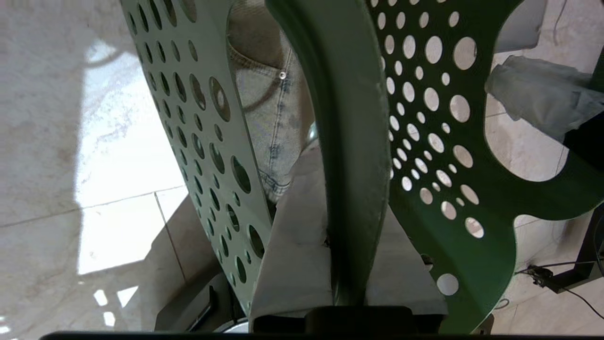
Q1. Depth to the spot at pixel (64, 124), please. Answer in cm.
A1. 41.3 cm.

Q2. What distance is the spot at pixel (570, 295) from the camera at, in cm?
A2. 95.3 cm.

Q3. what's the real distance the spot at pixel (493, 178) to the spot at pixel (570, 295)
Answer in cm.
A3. 111.5 cm.

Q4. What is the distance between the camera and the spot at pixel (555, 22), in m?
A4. 0.666 m.

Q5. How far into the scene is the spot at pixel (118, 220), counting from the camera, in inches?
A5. 19.3 in.

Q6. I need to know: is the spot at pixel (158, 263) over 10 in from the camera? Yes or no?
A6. Yes.

